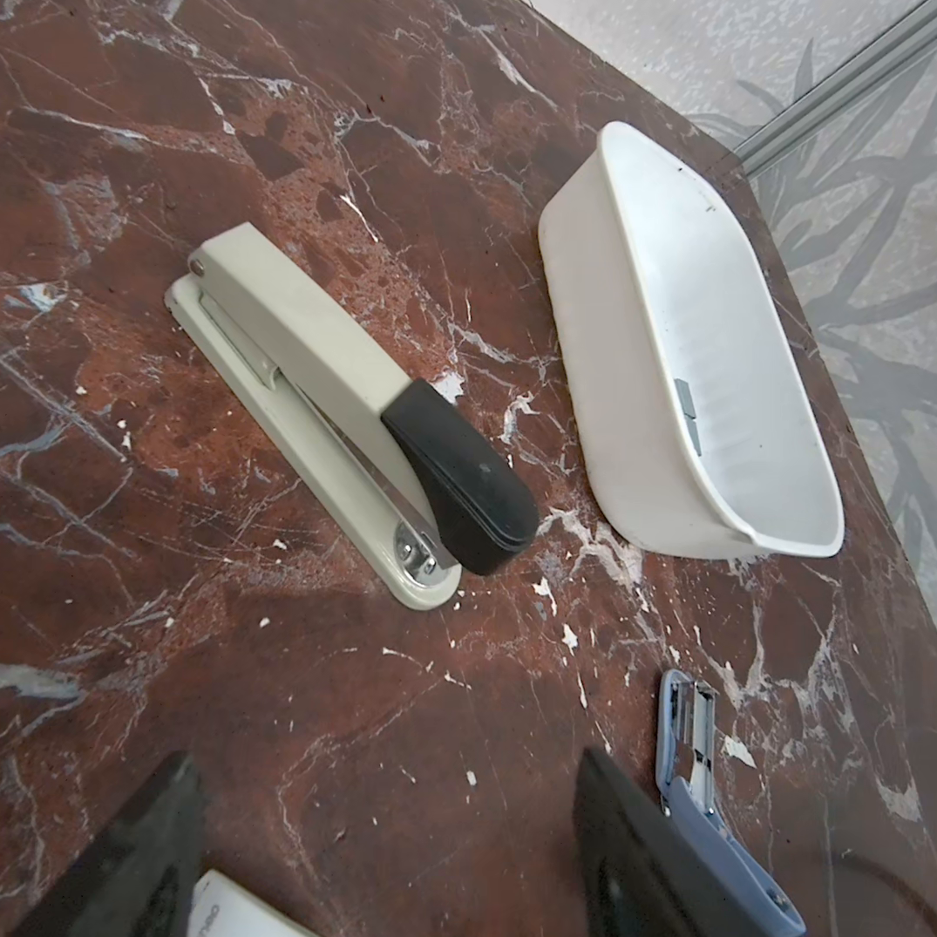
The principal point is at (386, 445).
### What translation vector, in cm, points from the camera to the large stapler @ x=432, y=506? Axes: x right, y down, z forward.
[1.5, 1.9, 19.8]

